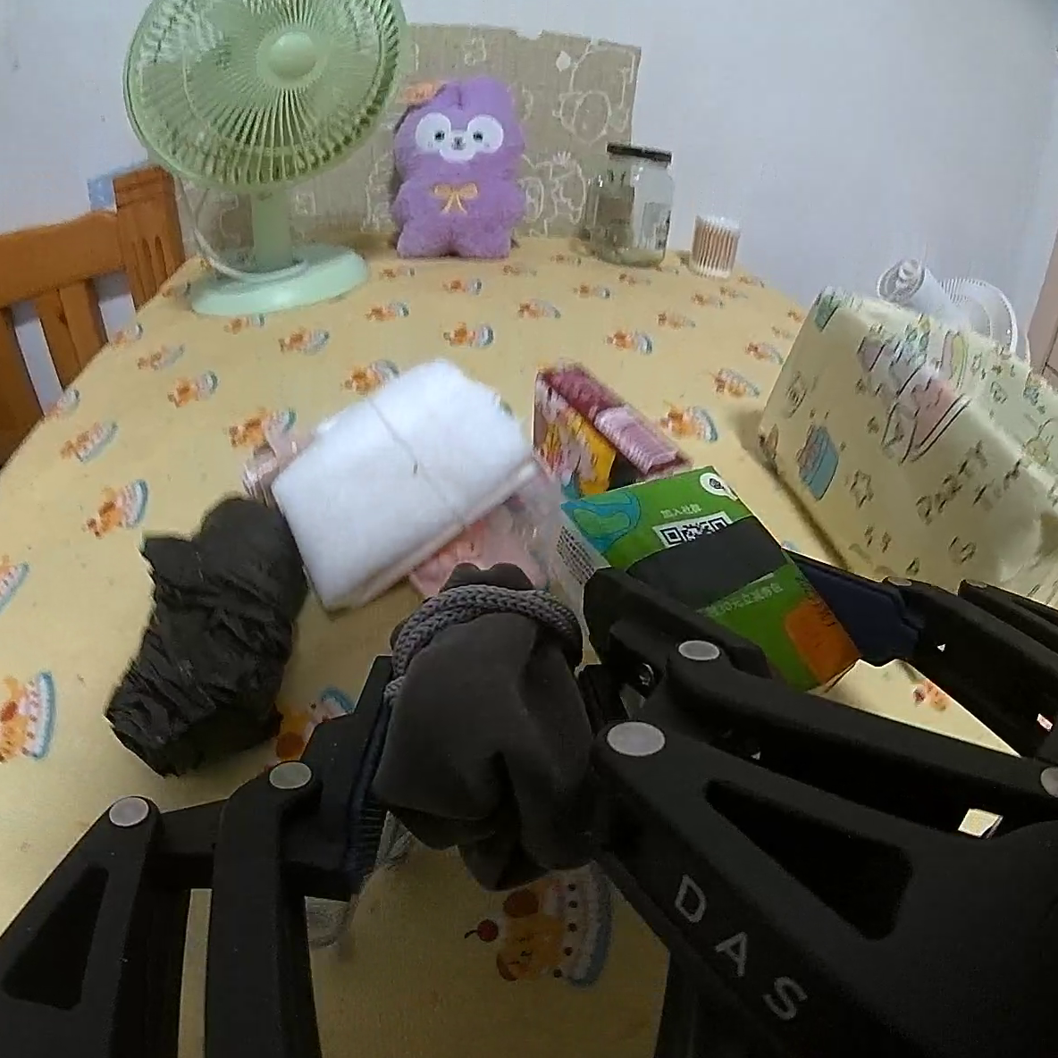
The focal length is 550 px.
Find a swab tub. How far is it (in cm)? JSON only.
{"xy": [715, 244], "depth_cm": 53.5}
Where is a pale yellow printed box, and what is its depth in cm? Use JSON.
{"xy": [944, 462], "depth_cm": 14.4}
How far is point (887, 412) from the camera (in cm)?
17.1
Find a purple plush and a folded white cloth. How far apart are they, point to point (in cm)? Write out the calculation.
Purple plush: at (454, 167), depth ≈ 46.6 cm
Folded white cloth: at (406, 479), depth ≈ 18.4 cm
Difference in the image plane ≈ 34.8 cm
Depth difference = 46.6 - 18.4 = 28.2 cm
Total distance = √(difference in the image plane² + depth difference²) = √(34.8² + 28.2²) = 44.8 cm
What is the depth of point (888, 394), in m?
0.17
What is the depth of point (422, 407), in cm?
19.8
